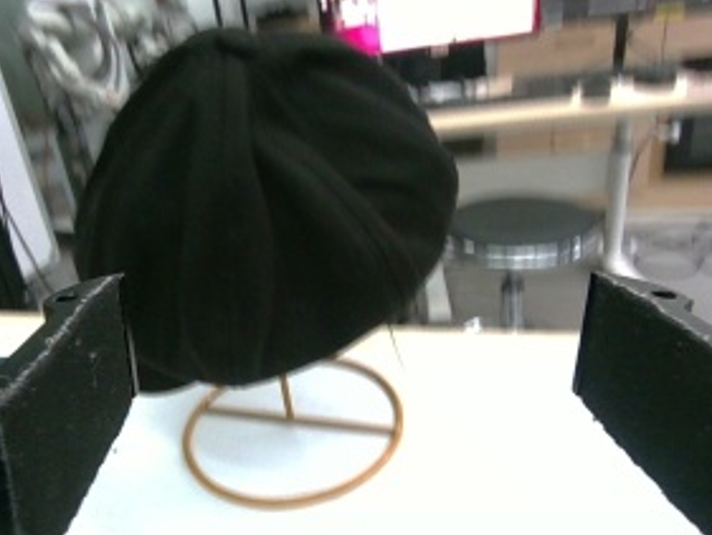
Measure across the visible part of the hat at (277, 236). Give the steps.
Real size ≈ 16.0 cm
Edges: (175, 49), (338, 347)
Apparent size = √((338 - 175)² + (347 - 49)²) = 340 px
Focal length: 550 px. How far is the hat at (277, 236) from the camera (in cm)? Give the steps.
Depth = focal length · real size / apparent size = 550 · 16.0 / 340 = 25.9 cm
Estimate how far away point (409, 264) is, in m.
0.264
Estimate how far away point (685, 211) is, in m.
2.175
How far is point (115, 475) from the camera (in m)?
0.372
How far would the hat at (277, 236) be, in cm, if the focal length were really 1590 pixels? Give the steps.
Depth = focal length · real size / apparent size = 1590 · 16.0 / 340 = 74.8 cm
